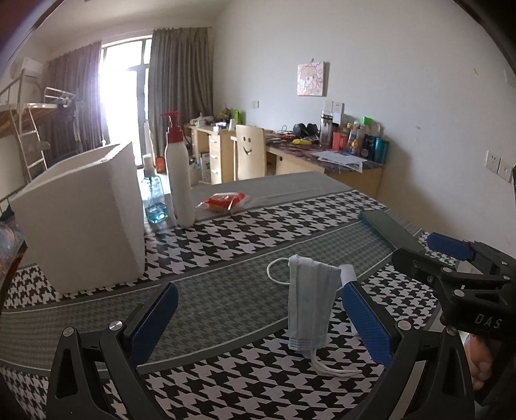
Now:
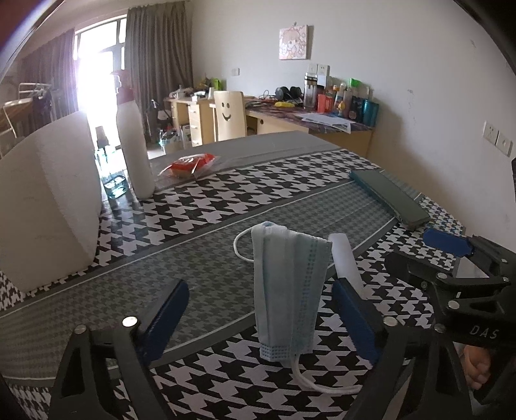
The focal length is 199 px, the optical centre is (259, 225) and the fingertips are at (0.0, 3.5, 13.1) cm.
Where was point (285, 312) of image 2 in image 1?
[309, 316]
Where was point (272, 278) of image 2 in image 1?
[302, 292]
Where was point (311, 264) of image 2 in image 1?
[327, 285]
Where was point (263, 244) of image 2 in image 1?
[297, 269]
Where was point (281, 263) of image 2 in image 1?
[308, 282]
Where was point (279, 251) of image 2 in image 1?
[307, 274]
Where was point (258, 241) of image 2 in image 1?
[293, 268]
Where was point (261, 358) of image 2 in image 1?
[290, 349]
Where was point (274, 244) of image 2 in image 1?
[304, 270]
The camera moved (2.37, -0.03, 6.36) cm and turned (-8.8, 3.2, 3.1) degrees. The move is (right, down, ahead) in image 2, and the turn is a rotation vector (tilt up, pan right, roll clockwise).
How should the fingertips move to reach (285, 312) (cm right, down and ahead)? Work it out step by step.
In image 1: (309, 316)
Lens distortion: too large to triangulate
Depth ~ 11.2 cm
Right of the camera ~ 1.6 cm
Down from the camera ~ 5.3 cm
From the fingertips = (right, down, depth) - fingertips = (1.6, 5.3, 11.2) - (0.0, 3.5, 13.1) = (1.6, 1.8, -1.9) cm
Would the fingertips close on that exact spot? maybe
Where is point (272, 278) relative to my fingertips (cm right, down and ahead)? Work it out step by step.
In image 1: (302, 292)
Lens distortion: too large to triangulate
Depth ~ 11.5 cm
Right of the camera = (x - centre x) * depth / focal length = (272 - 259) * 11.5 / 199 = 0.8 cm
Down from the camera = (y - centre y) * depth / focal length = (278 - 225) * 11.5 / 199 = 3.1 cm
From the fingertips = (right, down, depth) - fingertips = (0.8, 3.1, 11.5) - (0.0, 3.5, 13.1) = (0.8, -0.4, -1.6) cm
Would the fingertips close on that exact spot? yes
